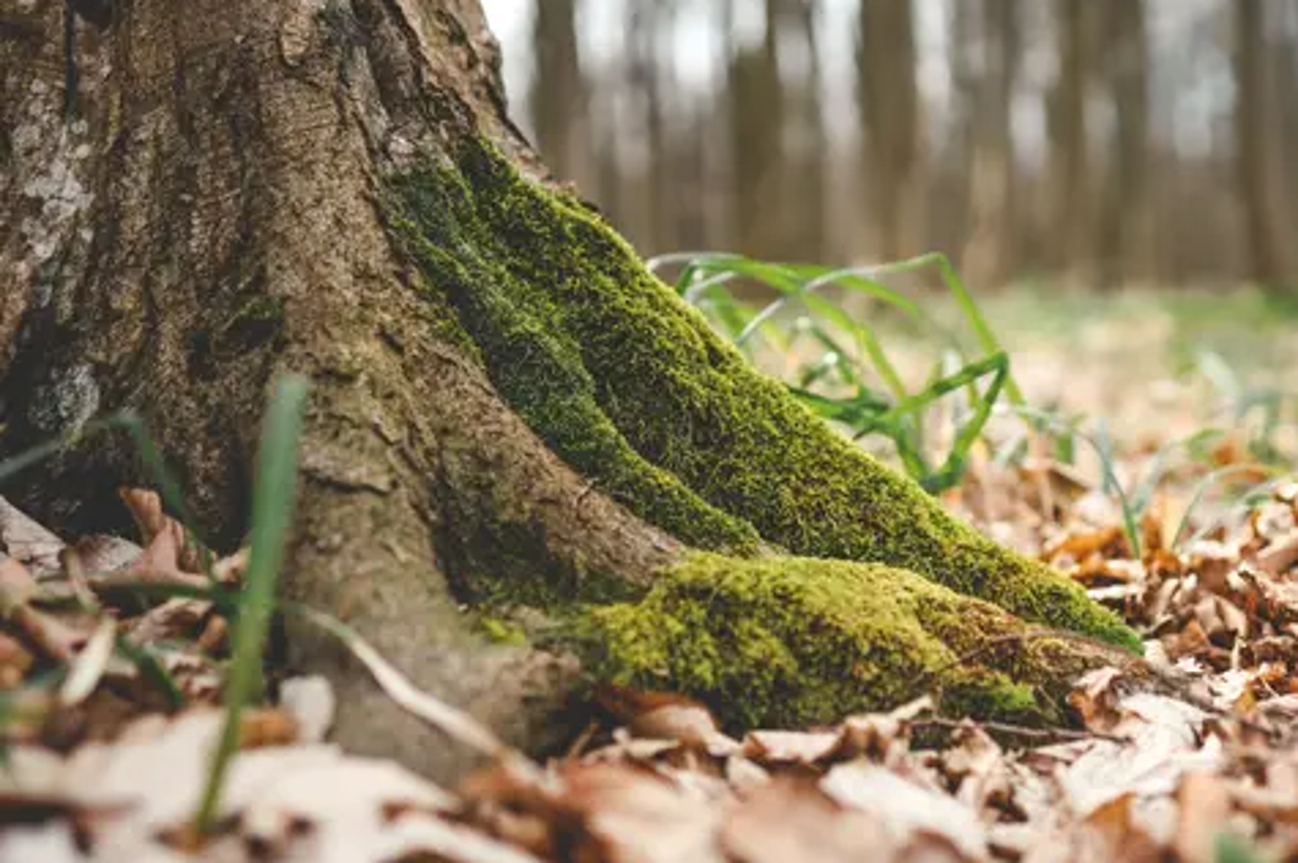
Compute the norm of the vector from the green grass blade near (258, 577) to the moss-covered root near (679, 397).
29.1 centimeters or so.

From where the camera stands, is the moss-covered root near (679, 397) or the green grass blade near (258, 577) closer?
The green grass blade is nearer the lens.

